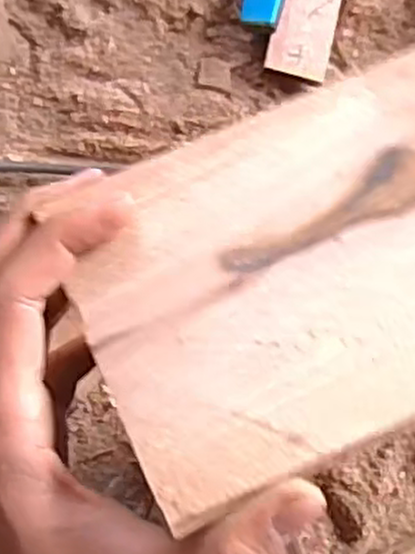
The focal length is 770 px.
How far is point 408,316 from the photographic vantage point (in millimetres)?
229

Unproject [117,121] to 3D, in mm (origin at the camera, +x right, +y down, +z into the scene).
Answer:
(-54, -91, 463)

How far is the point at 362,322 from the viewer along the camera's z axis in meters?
0.23

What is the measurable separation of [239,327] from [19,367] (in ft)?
0.22

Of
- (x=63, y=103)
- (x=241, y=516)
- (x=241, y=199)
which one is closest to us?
(x=241, y=516)

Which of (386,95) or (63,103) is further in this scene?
(63,103)

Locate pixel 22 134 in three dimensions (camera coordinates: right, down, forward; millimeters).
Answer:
(-108, -83, 453)

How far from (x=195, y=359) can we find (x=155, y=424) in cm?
2.3

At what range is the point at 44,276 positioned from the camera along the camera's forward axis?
0.761 feet

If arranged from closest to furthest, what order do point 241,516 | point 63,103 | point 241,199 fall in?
point 241,516 → point 241,199 → point 63,103

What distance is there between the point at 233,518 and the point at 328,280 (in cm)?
7.6

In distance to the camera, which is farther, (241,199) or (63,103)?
(63,103)

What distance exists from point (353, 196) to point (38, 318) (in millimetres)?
105

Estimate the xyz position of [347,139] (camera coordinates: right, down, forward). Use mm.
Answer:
(45, -44, 257)

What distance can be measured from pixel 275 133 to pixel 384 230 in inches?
1.95

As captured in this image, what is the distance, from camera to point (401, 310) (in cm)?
23.0

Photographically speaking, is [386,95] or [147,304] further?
[386,95]

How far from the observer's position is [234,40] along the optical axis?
18.81 inches

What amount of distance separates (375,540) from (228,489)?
29.8 centimetres

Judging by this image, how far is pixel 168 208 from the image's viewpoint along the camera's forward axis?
0.25 m

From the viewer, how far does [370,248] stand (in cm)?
23.9

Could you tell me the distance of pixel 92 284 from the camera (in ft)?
0.78

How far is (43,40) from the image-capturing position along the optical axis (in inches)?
17.98
